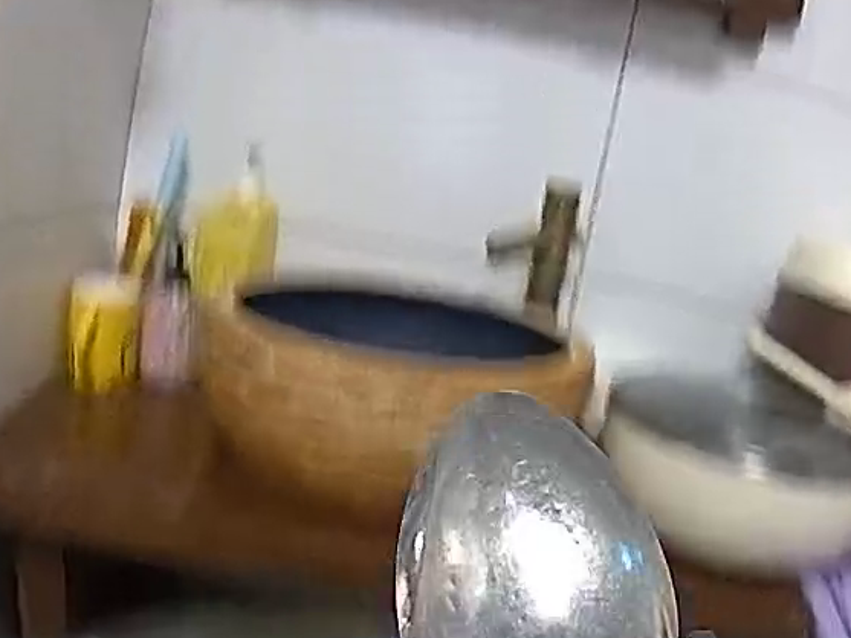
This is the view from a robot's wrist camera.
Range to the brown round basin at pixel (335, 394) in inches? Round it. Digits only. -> 29
